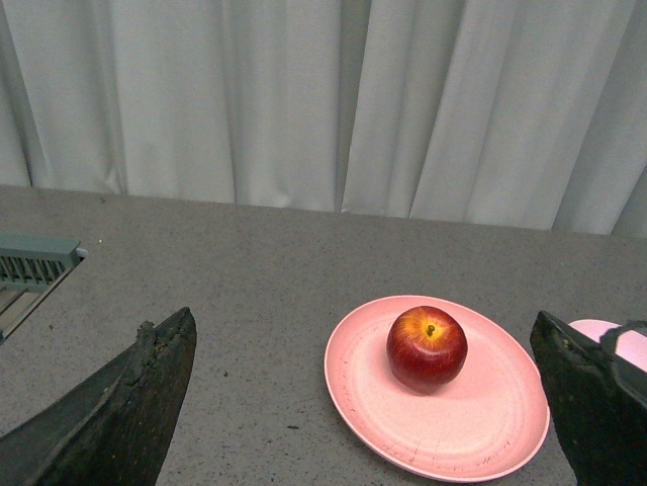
If only the right half of the picture were kept, would the part of the salmon-pink plate at (475, 430) be cropped out? no
Bucketing x into two bins where bin 0 is the left half, which does the glossy dark-red apple at (426, 341) fall in, column 0 or column 1? column 1
Stitching this image onto the left end of a panorama, would the glossy dark-red apple at (426, 341) sit nearer the stitch line than the far edge? yes
